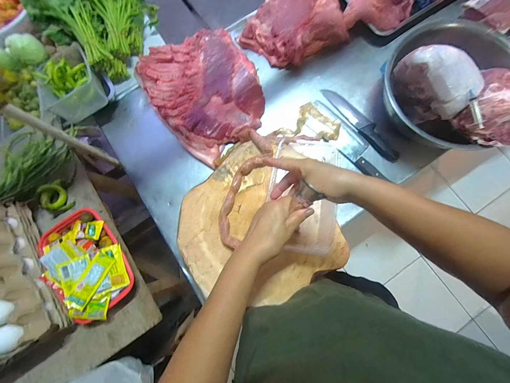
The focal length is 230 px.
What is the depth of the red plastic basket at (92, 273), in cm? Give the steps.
Edges: (43, 233), (105, 319)
True size across the line of sight ≈ 22.4 cm
Apparent size = sqrt((105 - 43)^2 + (319 - 233)^2) = 106 px
Depth = focal length * true size / apparent size = 230 * 22.4 / 106 = 48.6 cm
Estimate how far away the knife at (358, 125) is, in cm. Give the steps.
Edges: (325, 89), (396, 161)
True size across the line of sight ≈ 31.7 cm
Apparent size = sqrt((396 - 325)^2 + (161 - 89)^2) = 101 px
Depth = focal length * true size / apparent size = 230 * 31.7 / 101 = 72.2 cm
